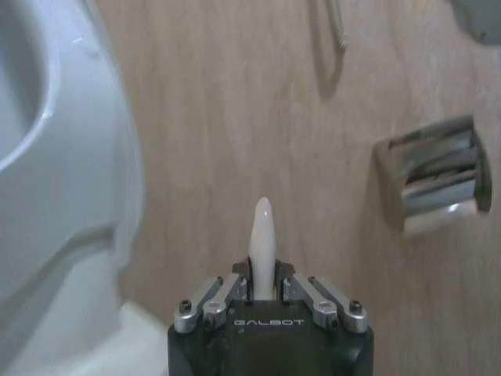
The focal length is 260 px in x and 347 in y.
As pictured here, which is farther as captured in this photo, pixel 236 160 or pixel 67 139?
pixel 236 160

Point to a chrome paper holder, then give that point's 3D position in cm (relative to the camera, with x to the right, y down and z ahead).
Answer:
[435,186], at (30.0, -0.7, 42.1)

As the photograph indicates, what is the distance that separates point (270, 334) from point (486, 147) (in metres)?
0.58

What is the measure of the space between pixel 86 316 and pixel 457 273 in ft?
1.99

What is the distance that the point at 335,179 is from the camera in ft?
1.73

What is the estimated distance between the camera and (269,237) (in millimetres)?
188

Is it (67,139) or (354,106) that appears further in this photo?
(354,106)

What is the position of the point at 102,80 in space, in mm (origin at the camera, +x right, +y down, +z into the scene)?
(-157, -87, 265)

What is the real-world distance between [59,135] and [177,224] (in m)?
0.39

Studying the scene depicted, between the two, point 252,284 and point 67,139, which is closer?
point 252,284

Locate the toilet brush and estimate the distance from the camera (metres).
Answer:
(262,239), 0.186 metres

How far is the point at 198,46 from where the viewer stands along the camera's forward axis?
57.6cm

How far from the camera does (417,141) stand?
0.42 m

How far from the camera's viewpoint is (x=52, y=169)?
8.12 inches

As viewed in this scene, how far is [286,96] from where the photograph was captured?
1.783 feet

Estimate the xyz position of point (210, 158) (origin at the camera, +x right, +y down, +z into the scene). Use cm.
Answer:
(-9.8, -5.5, 57.2)

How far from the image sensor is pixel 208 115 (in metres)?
0.57

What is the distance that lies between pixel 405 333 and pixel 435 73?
1.271 ft

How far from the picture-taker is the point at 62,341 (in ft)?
0.75
